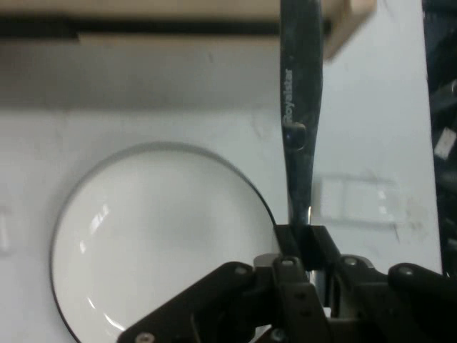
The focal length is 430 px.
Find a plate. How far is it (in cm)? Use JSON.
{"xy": [161, 214], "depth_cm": 36.3}
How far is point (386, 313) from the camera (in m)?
0.102
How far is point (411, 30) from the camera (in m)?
0.393
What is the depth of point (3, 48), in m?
0.369
